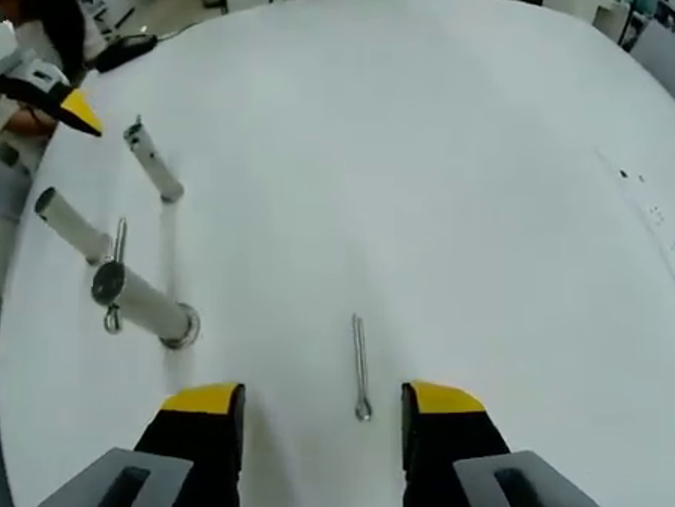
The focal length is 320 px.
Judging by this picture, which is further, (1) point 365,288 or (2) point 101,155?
(2) point 101,155

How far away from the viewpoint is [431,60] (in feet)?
0.923

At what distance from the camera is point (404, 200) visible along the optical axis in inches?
7.60

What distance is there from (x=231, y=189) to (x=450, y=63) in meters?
0.262

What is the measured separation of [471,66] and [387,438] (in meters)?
0.345

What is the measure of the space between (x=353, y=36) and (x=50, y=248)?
0.384 meters

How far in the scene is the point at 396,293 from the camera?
6.48 inches

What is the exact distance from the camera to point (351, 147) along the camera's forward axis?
0.708 ft

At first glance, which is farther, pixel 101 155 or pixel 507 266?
pixel 101 155

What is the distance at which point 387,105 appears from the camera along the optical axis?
0.240 m

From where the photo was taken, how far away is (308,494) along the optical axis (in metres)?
0.117

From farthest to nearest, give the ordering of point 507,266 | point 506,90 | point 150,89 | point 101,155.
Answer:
point 150,89
point 506,90
point 101,155
point 507,266

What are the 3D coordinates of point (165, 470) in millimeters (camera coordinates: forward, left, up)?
(55, 39, -53)

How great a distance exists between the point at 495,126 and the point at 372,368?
21.5 cm

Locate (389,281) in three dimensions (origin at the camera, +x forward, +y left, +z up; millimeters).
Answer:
(168, -28, -15)

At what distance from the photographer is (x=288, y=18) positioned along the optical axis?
1.154ft

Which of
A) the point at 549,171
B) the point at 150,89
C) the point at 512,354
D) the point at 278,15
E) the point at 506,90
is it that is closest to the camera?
the point at 512,354

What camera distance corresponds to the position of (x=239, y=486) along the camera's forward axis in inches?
4.62

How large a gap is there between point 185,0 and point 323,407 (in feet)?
14.585

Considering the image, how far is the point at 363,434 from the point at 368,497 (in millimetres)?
33

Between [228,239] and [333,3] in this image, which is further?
[333,3]

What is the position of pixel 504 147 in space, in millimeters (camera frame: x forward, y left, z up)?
(217, -134, 82)

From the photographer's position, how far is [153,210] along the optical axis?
0.643ft
